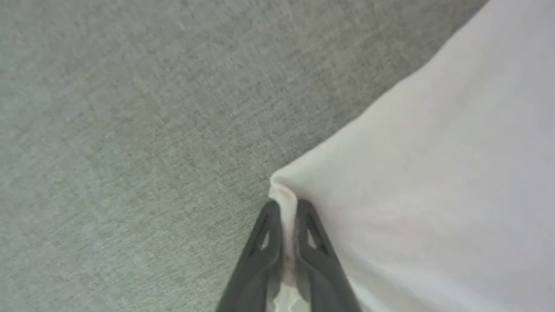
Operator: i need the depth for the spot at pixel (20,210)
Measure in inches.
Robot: 5 in
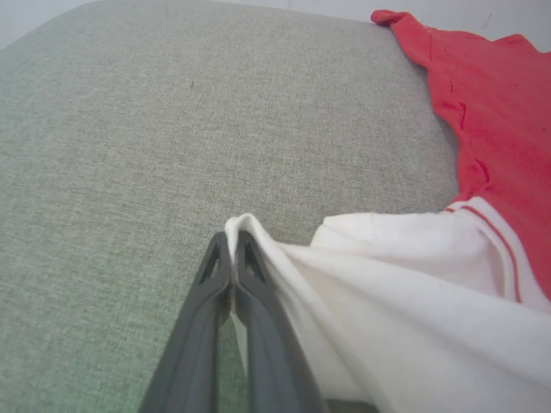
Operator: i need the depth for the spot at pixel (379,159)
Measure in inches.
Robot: 6 in
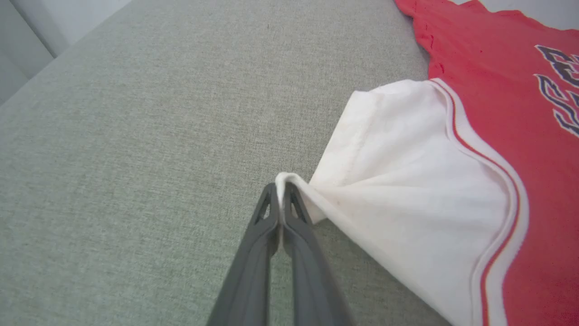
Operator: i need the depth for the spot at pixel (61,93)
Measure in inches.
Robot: 6 in
